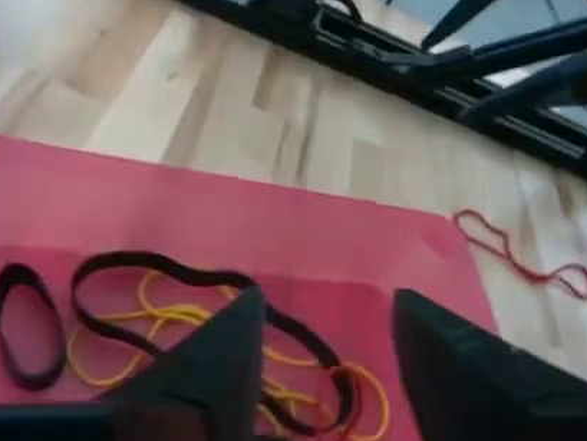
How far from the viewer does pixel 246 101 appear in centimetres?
36.4

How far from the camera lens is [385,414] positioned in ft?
0.819

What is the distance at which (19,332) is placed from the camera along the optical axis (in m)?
0.205

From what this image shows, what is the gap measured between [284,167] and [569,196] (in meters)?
0.307

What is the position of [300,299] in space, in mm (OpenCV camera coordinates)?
(4, 46, 273)

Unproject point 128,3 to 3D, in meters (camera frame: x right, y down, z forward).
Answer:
(-0.136, -0.178, 0.381)

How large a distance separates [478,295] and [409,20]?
41.2 cm

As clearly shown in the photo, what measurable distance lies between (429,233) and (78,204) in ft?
0.629

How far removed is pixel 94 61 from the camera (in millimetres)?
327

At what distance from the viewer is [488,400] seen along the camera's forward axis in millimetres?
65

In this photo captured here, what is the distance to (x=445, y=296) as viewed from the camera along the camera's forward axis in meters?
0.269

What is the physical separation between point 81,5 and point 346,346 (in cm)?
32.2

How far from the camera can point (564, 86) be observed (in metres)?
0.219

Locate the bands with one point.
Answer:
(317, 348)

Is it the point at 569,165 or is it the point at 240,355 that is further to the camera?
the point at 569,165

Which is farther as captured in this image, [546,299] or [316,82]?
[316,82]

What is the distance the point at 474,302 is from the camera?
24.8 centimetres

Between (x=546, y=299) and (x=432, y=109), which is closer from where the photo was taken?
(x=546, y=299)
